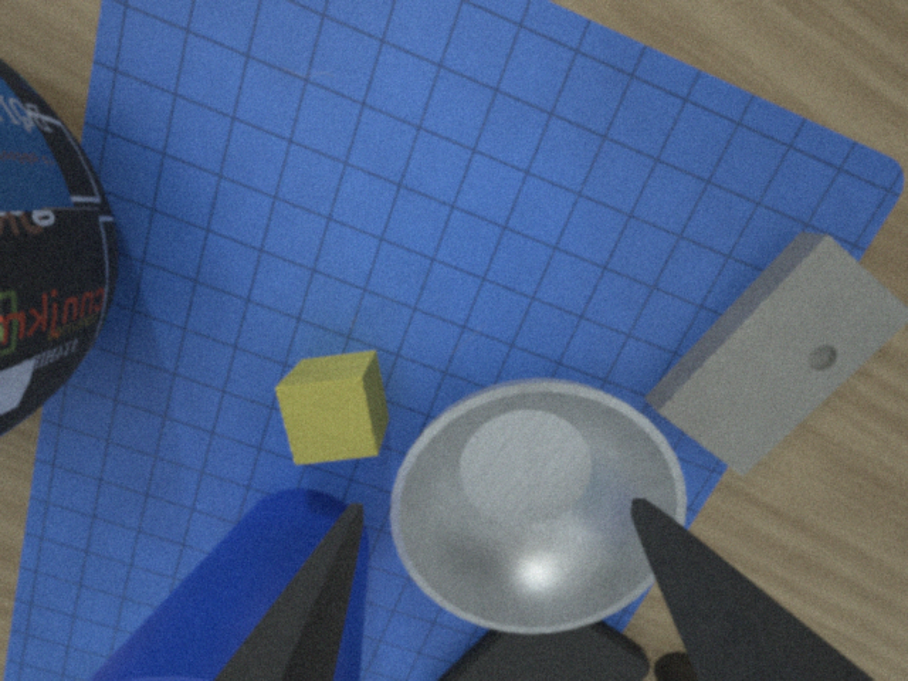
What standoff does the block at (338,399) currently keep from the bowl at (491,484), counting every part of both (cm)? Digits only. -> 0.9
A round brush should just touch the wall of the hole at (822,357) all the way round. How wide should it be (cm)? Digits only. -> 0.9
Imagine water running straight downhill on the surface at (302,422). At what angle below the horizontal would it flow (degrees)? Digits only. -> 0
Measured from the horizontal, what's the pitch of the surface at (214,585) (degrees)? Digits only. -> 82
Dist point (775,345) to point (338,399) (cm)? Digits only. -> 14.8
